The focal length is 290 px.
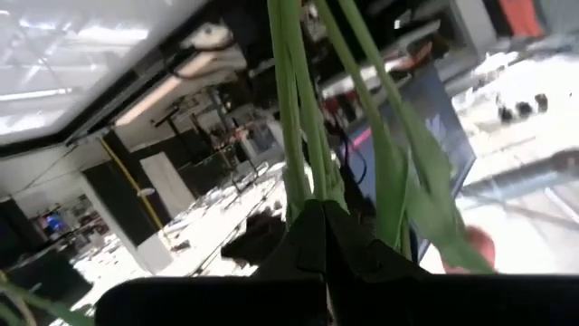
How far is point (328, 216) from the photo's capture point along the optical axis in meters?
0.089

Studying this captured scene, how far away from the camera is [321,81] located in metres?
0.676

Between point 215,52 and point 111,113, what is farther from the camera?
point 111,113

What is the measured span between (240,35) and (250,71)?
4.4cm

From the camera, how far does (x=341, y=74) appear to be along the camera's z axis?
0.658 metres

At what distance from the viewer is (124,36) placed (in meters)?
0.316

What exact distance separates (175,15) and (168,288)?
361mm

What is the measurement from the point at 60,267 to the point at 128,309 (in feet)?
10.993

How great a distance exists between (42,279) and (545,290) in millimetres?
3229

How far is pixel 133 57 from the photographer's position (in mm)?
363

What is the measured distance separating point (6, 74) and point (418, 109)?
3.206ft

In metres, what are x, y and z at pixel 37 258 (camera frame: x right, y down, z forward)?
(-2.101, 0.768, 2.361)

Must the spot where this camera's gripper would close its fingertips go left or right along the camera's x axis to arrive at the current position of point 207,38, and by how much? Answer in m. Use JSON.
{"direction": "left", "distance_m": 0.119}

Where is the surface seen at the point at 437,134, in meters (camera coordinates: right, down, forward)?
(0.499, -0.104, 1.015)

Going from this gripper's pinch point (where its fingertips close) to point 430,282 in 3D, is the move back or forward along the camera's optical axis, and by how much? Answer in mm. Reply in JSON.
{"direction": "back", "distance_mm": 72}

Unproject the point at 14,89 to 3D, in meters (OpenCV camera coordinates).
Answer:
(-0.305, -0.082, 0.315)

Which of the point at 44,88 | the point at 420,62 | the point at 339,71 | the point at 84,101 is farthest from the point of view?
the point at 420,62

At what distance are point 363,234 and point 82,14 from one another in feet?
1.034

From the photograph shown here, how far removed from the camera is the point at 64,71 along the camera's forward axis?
12.83 inches

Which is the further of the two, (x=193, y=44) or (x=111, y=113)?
(x=111, y=113)

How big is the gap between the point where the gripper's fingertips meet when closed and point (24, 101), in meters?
0.421

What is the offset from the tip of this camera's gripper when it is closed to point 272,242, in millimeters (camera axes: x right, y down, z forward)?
(-29, 49, 143)

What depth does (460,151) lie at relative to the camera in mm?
1103

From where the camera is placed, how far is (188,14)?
336mm

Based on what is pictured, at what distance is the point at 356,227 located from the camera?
81 mm

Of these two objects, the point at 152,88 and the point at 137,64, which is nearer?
the point at 137,64

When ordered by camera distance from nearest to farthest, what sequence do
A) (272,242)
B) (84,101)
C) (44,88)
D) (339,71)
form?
(272,242), (44,88), (84,101), (339,71)
